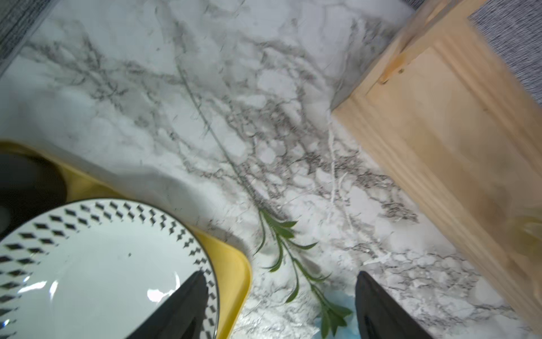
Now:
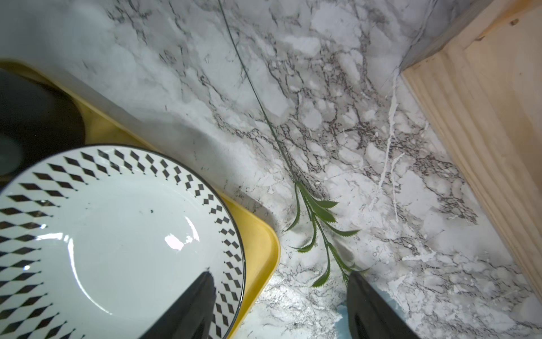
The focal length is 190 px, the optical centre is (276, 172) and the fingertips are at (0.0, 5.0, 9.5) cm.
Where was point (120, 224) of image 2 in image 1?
[98, 272]
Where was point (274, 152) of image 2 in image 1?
[239, 186]
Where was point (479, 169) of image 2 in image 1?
[404, 177]
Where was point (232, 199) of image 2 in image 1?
[204, 232]
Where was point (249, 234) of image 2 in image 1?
[222, 262]
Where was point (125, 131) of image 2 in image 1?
[104, 186]
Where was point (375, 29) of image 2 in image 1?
[307, 84]
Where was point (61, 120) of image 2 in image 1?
[45, 185]
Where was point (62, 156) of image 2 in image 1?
[47, 215]
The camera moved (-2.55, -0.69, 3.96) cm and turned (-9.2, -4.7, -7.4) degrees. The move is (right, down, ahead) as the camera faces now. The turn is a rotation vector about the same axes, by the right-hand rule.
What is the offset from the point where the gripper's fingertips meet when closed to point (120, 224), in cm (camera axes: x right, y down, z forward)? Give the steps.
Same point in image 1: (98, 272)
Lens distortion: small, but non-square pixels can throw off triangulation
Depth ~ 18.0 cm
Right of the camera ~ -15.0 cm
Down from the camera ~ 4.6 cm
From the fingertips = (right, down, depth) - fingertips = (-15.0, 4.6, 18.0) - (0.0, 5.0, 9.5) = (-15.0, -0.4, 8.5) cm
Would the fingertips close on that exact spot? no
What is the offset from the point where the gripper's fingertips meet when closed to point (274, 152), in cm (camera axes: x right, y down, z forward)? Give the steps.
Same point in image 1: (239, 186)
Lens distortion: small
Corrected for the turn = (239, 186) rotated by (9.2, 4.7, 7.4) degrees = (255, 152)
Parallax in x = 255 - 274 = -19 px
Pixels from centre = 255 - 276 = -21 px
Depth = (focal length * move right - pixels from centre * move ahead) / parallax = (190 * (-2.55) - (-21) * 3.96) / (-19) = (-484.5 - (-83.16)) / (-19) = -401.34 / (-19) = 21.1 cm
Right of the camera = (x - centre x) * depth / focal length = (274 - 276) * 21.1 / 190 = -0.2 cm
Down from the camera = (y - centre y) * depth / focal length = (152 - 172) * 21.1 / 190 = -2.2 cm
From the fingertips = (right, down, depth) - fingertips = (-0.2, -2.2, 21.1) - (0.0, 5.0, 9.5) = (-0.2, -7.2, 11.6) cm
Would the fingertips close on that exact spot? no
